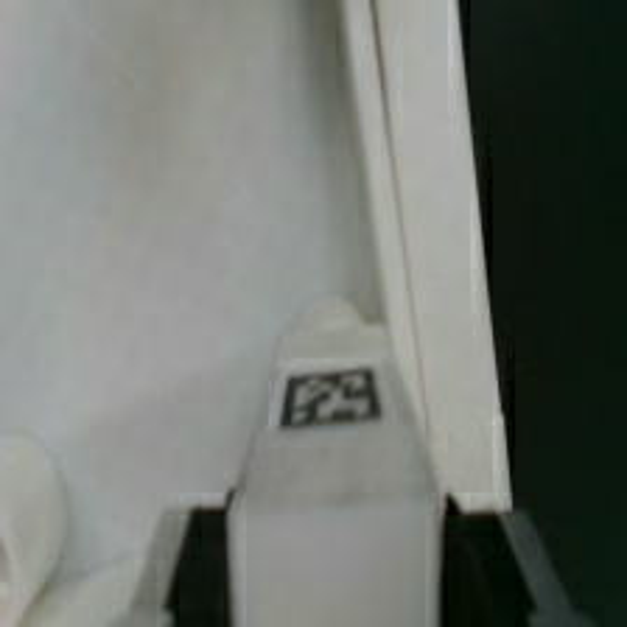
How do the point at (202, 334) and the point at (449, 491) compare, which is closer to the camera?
the point at (449, 491)

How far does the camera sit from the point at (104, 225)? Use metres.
approx. 0.148 metres

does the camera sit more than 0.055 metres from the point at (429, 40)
yes

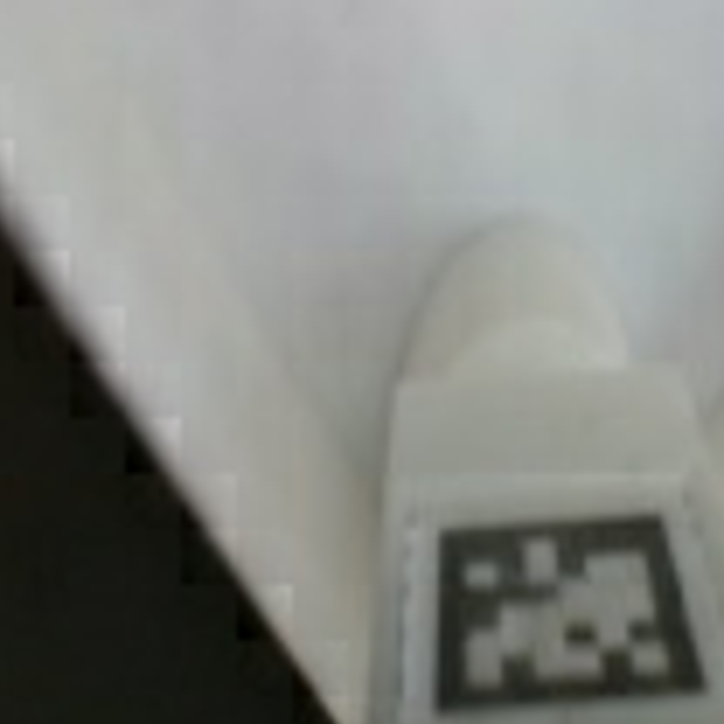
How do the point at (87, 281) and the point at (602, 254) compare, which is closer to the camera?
the point at (87, 281)

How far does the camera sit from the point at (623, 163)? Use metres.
approx. 0.146 metres

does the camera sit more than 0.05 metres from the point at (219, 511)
yes

